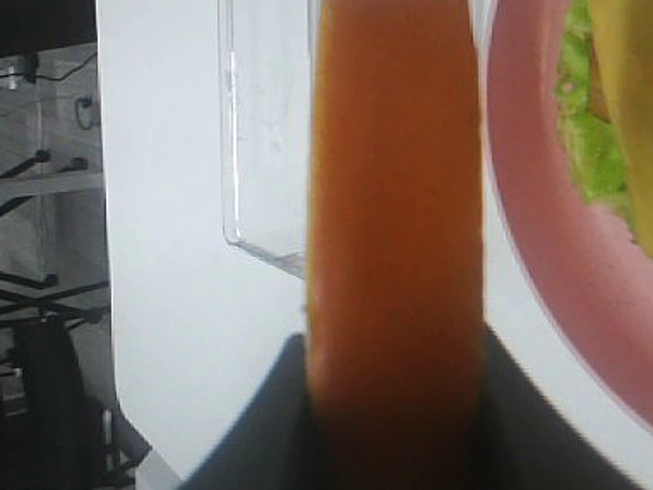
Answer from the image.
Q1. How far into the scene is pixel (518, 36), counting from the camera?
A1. I'd estimate 29.4cm.

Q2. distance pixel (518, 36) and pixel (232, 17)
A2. They're about 18.3cm apart.

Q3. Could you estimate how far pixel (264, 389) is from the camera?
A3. Around 10.2cm.

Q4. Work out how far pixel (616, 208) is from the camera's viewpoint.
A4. Approximately 26.5cm.

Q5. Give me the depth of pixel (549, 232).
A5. I'd say 29.8cm.

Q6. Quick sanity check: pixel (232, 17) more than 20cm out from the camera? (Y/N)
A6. Y

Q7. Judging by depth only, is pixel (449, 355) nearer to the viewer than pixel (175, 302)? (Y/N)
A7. Y

